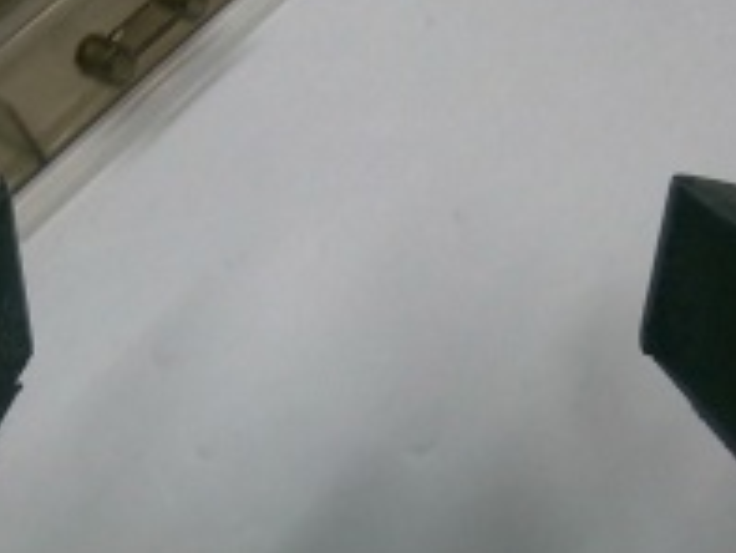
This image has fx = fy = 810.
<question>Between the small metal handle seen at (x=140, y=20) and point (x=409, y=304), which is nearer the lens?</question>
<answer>point (x=409, y=304)</answer>
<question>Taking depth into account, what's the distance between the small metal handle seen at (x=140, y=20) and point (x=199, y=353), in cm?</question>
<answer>8.6 centimeters</answer>
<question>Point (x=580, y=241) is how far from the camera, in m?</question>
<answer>0.149 meters</answer>
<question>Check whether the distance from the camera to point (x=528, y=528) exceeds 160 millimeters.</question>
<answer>no</answer>
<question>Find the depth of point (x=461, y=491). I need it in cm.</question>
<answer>12.5 centimeters</answer>
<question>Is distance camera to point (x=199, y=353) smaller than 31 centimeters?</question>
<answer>yes</answer>
